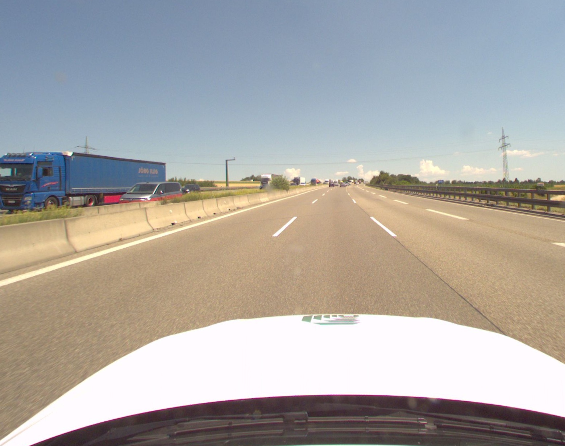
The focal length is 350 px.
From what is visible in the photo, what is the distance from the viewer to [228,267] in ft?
22.4

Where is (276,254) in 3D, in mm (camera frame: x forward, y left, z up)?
(7863, 77, -651)

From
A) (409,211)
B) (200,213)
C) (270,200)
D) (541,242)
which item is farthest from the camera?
(270,200)

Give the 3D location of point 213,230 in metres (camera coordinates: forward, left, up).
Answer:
(12.22, 2.22, -0.21)

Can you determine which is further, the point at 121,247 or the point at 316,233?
the point at 316,233

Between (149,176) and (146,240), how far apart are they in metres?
27.3

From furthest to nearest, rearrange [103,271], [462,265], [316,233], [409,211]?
[409,211] > [316,233] > [103,271] > [462,265]

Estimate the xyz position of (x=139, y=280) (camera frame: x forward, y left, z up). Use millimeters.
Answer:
(6188, 2259, -880)

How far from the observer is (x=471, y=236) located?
9479mm

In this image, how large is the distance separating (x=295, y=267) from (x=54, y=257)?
17.2 ft

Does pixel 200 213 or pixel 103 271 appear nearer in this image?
pixel 103 271

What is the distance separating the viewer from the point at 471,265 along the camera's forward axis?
6.17 m

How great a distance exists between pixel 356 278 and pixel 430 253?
2610 millimetres

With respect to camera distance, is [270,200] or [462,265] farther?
[270,200]

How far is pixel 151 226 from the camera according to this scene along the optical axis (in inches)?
482

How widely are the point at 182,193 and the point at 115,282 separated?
19818mm

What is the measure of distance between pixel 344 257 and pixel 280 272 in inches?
65.2

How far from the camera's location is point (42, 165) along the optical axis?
78.1 feet

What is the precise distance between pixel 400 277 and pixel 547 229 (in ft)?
26.4

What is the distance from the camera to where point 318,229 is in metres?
11.9

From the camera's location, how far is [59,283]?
20.0 ft

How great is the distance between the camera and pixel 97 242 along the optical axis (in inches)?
376

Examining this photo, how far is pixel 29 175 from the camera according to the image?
2538 centimetres
